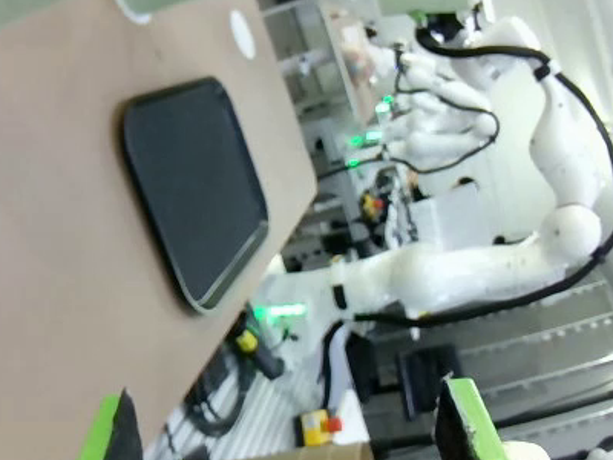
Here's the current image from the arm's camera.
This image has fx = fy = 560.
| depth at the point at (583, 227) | 959 millimetres. |
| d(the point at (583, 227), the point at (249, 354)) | 666 millimetres. |
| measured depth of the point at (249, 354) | 1022 millimetres. |
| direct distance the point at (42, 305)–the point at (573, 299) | 5119 millimetres. |
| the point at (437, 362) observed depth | 3794 millimetres. |
